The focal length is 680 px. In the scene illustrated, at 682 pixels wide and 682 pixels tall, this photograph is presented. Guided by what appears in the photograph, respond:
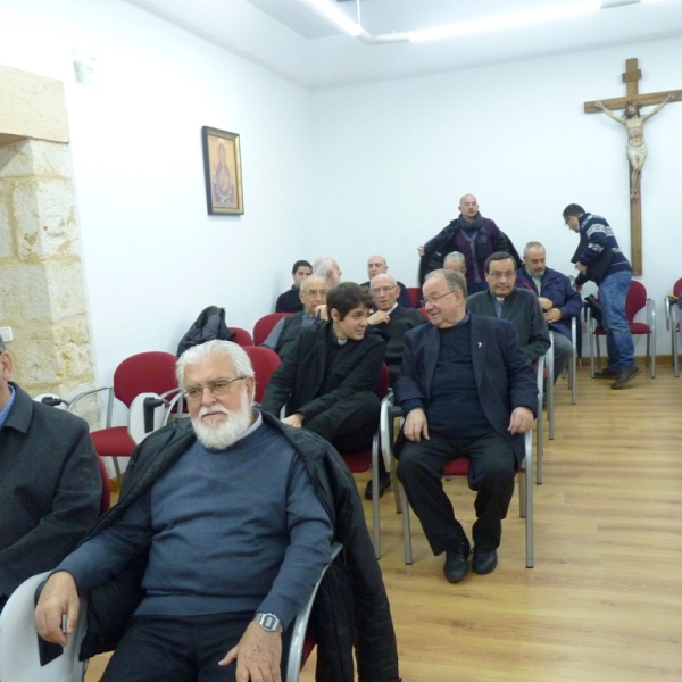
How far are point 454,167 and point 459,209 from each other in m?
0.70

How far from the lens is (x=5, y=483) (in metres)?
1.66

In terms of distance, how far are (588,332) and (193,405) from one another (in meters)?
5.13

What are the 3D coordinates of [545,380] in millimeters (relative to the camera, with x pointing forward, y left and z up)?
(4434, -1331, -256)

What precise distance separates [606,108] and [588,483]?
3920 mm

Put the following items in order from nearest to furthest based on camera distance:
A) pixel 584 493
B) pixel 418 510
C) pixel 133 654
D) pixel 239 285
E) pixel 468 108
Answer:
pixel 133 654 < pixel 418 510 < pixel 584 493 < pixel 239 285 < pixel 468 108

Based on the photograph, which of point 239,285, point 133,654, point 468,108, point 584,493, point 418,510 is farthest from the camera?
point 468,108

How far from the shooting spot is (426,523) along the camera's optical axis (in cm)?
270

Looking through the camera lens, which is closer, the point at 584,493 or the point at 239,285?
the point at 584,493

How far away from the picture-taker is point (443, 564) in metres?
2.80

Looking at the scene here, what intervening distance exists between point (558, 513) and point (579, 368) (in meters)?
3.47

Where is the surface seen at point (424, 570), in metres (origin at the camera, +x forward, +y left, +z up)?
(2.76, -0.34, -0.93)

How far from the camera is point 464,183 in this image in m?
6.57

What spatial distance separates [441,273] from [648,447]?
2000 mm

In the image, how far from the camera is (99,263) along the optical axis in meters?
3.95

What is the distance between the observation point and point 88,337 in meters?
3.84

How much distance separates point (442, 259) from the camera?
620cm

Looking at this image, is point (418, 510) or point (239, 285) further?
point (239, 285)

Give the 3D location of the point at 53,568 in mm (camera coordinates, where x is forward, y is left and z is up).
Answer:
(1655, 699, -555)

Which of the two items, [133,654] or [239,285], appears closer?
[133,654]

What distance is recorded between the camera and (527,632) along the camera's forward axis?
2254 mm

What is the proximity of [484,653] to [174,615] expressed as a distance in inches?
43.0

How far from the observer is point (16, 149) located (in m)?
3.49
